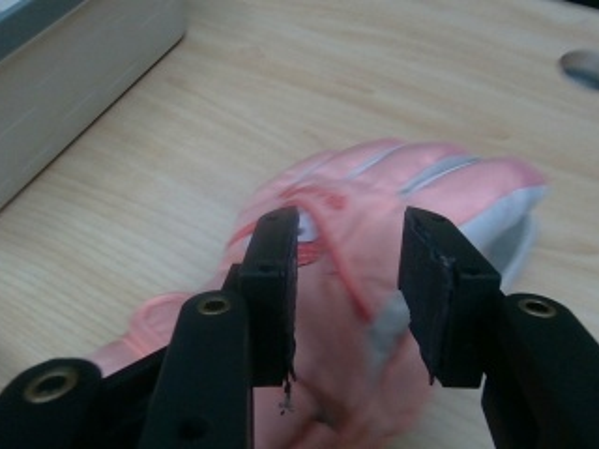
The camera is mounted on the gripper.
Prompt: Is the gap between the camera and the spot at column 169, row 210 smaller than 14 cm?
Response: No

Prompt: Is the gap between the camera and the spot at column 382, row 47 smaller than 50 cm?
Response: Yes

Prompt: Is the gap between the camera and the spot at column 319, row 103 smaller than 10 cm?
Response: No

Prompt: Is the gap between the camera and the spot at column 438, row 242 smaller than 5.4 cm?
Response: No

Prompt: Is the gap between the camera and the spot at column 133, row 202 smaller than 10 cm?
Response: No

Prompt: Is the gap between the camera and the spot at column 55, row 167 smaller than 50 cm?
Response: Yes

